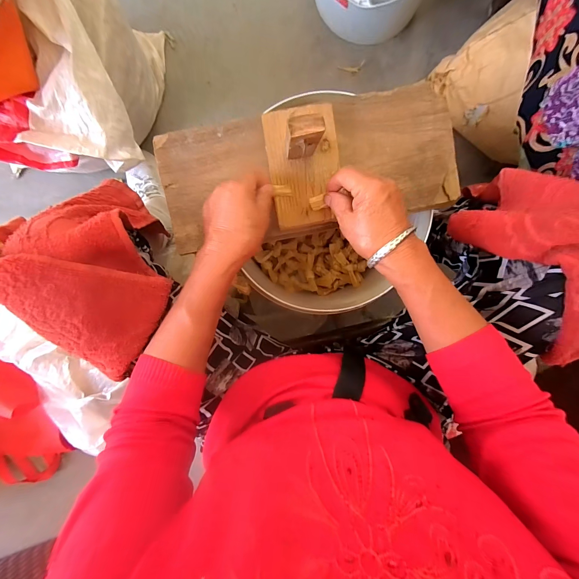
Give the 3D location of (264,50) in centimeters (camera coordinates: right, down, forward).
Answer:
(-5.9, -56.9, 67.6)

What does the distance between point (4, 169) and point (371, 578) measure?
1016 mm

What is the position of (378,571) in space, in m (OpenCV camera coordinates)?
(0.052, 0.165, 0.166)

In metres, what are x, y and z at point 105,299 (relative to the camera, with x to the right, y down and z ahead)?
(-0.183, 0.010, 0.283)

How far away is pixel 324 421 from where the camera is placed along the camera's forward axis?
10.98 inches

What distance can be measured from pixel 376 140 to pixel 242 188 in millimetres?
200

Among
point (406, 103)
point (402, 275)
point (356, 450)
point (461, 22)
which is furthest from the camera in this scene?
point (461, 22)

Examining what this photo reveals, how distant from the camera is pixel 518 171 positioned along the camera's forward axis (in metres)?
0.374

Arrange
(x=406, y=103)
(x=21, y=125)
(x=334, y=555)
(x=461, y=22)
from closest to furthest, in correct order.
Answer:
(x=334, y=555)
(x=406, y=103)
(x=21, y=125)
(x=461, y=22)

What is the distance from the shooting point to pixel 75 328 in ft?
0.925

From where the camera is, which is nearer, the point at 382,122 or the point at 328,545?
the point at 328,545

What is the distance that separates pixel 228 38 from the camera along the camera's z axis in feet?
2.215

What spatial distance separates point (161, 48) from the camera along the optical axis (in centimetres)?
66.2

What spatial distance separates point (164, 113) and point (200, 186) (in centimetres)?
44.4

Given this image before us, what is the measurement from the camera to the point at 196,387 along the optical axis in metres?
0.317

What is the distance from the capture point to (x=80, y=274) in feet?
0.878

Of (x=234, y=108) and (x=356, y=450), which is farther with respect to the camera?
(x=234, y=108)

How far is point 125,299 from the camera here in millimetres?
296

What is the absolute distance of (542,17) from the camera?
413 millimetres

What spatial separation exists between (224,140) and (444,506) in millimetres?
440

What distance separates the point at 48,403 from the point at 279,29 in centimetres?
99.2

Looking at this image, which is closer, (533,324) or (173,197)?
(533,324)

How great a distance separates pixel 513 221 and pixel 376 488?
1.006 feet
